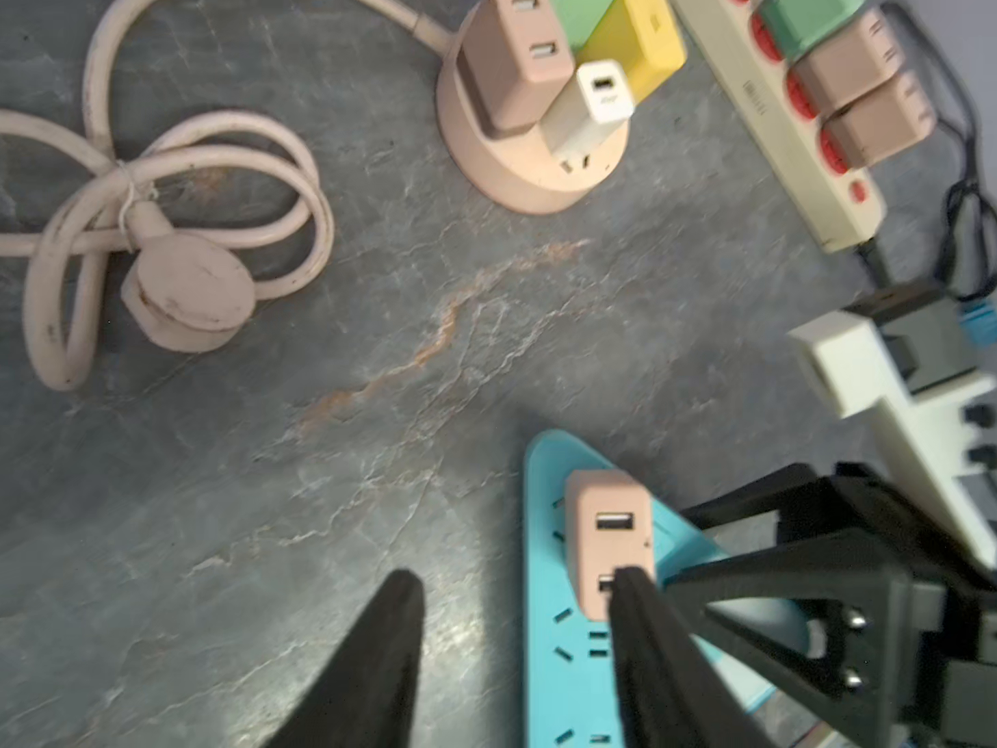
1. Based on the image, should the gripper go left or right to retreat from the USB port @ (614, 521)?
left
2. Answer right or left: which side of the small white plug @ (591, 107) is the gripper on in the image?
left
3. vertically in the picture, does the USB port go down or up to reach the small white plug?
up
